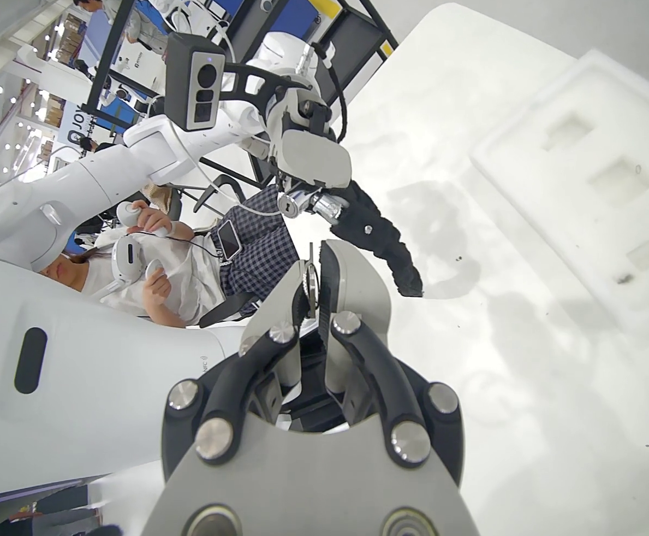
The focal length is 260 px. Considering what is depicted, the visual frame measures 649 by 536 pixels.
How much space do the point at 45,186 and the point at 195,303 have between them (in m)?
0.578

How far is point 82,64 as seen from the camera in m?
3.439

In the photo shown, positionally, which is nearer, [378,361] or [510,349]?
[378,361]

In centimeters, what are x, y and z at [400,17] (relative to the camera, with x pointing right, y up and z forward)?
(46.4, 152.3, 144.8)

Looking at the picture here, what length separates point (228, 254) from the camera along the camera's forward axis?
912 mm

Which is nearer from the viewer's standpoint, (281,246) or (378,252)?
(378,252)

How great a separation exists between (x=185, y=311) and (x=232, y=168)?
72.89 inches

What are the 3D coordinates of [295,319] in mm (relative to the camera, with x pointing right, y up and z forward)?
(-11, -19, 96)

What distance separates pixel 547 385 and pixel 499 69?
0.501 m

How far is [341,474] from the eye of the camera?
0.055 metres

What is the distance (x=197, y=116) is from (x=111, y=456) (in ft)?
1.363

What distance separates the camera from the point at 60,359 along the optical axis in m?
0.280

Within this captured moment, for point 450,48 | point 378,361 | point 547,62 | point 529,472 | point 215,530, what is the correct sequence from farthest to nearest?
point 450,48 > point 547,62 > point 529,472 > point 378,361 > point 215,530

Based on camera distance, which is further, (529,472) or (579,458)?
(529,472)

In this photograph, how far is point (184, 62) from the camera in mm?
185

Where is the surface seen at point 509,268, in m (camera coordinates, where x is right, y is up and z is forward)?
(0.268, 0.000, 0.370)

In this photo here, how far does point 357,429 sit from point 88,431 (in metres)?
0.394

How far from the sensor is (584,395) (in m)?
0.296

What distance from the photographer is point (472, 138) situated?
426 mm

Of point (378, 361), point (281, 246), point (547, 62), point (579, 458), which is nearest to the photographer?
point (378, 361)

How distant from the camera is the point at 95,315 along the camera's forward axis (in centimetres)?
33.5

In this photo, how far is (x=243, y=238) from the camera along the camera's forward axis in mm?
946

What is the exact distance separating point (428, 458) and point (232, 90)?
321 millimetres
